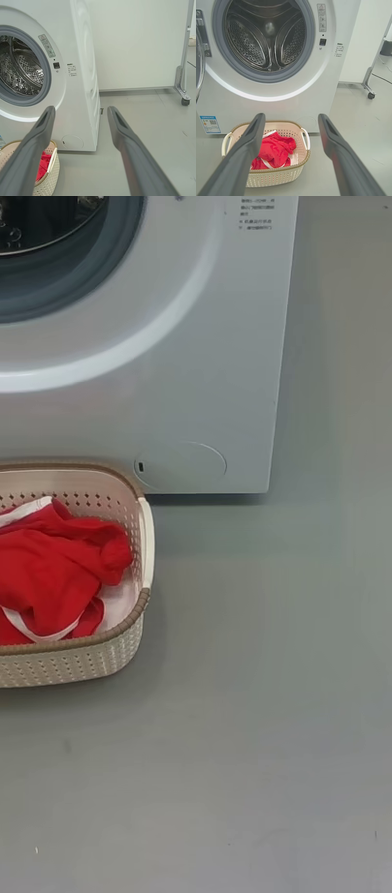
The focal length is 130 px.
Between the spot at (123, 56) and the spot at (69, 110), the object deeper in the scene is the spot at (123, 56).
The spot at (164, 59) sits 1.04 m from the camera.
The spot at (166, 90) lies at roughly 1.25 m from the camera.
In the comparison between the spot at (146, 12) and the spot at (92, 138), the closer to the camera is the spot at (92, 138).
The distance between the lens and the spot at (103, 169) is 0.60 m.
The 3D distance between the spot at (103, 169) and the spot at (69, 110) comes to 0.32 m.
